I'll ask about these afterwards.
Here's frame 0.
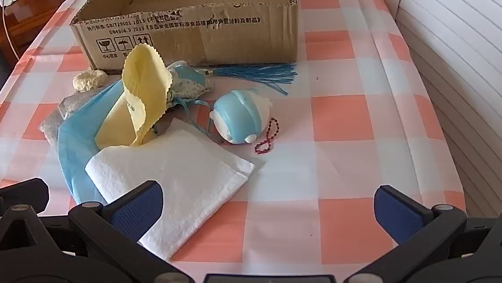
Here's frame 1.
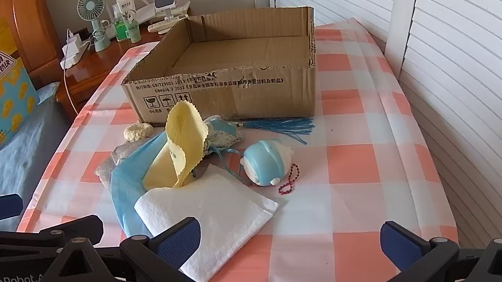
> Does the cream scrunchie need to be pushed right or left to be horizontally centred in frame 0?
right
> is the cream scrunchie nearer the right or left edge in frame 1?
left
